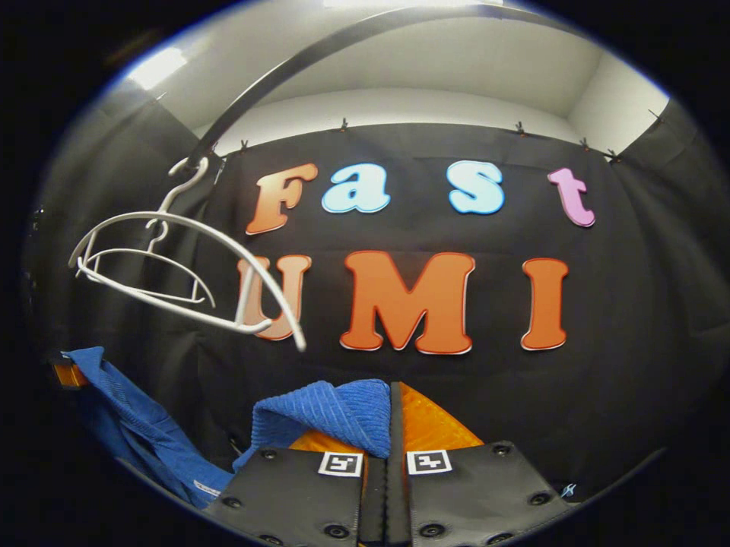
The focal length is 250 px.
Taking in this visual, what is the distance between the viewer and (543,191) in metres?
0.64

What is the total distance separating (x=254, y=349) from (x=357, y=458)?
773 mm

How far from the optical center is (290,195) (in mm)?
822

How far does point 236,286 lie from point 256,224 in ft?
0.88

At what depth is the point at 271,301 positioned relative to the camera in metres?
0.73

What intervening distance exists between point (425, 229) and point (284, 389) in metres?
0.71

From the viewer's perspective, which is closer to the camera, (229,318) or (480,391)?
(480,391)

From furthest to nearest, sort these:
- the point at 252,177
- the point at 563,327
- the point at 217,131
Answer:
the point at 252,177 → the point at 563,327 → the point at 217,131

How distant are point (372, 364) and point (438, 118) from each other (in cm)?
133.4

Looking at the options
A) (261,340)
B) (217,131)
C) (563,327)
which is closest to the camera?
(217,131)

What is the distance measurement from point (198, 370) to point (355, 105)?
175.5 centimetres

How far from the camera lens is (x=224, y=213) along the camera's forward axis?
0.88 metres

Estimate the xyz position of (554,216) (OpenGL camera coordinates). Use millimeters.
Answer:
(632, 224, -616)

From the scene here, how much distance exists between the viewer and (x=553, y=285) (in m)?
0.57

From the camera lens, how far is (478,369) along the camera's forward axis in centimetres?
56.8

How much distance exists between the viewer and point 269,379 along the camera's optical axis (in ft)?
2.22

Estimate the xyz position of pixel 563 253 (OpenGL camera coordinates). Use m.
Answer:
(0.628, 0.079, -0.583)

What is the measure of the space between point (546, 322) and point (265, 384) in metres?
0.90

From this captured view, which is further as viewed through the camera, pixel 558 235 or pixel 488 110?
pixel 488 110

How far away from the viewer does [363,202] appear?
0.76 metres

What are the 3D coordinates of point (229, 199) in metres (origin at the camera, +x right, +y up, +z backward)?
(-0.595, 0.365, -0.897)

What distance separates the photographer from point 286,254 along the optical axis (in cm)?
76.6
